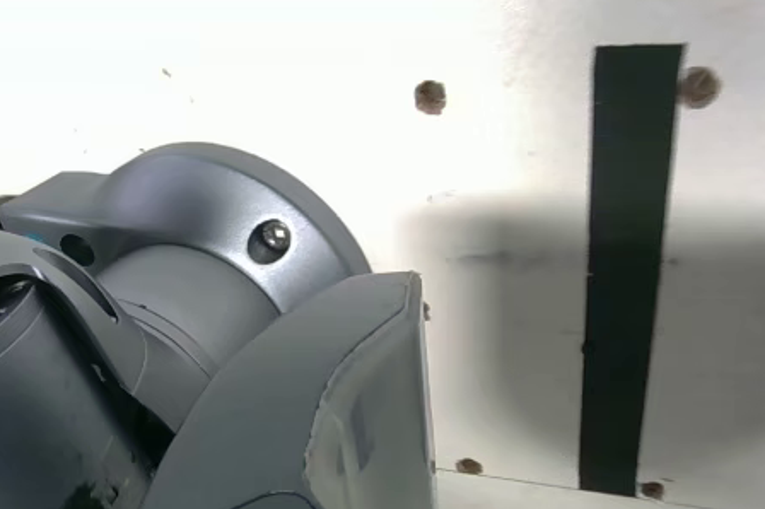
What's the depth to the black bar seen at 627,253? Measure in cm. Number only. 18.2
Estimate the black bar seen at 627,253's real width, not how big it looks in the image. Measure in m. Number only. 0.020
